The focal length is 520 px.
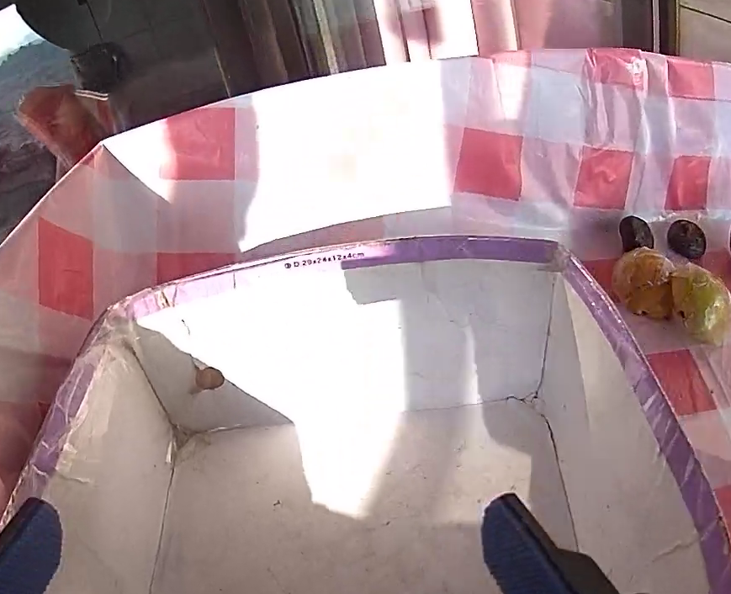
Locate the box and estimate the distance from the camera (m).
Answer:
[680,452], 0.154 m

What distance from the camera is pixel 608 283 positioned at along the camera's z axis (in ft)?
1.293

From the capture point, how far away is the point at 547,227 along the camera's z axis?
0.429 m

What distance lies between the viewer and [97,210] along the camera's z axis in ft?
1.043

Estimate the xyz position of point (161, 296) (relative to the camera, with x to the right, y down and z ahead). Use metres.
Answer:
(-0.105, -0.002, 0.256)

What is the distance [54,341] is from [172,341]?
0.069 m

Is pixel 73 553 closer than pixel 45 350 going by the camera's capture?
Yes

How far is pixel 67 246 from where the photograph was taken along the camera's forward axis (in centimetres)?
28.1

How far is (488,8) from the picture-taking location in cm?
58.2

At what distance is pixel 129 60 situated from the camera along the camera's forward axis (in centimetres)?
51.5

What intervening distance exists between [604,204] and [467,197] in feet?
0.439

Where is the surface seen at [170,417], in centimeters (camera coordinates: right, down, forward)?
(-12.3, 7.6, 30.7)

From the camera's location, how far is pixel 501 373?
0.301 metres

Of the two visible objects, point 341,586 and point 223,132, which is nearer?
point 341,586

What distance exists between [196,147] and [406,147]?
6.11 inches

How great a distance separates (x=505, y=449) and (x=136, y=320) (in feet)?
0.729

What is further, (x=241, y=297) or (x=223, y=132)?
(x=223, y=132)

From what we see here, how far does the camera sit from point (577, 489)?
0.252 m
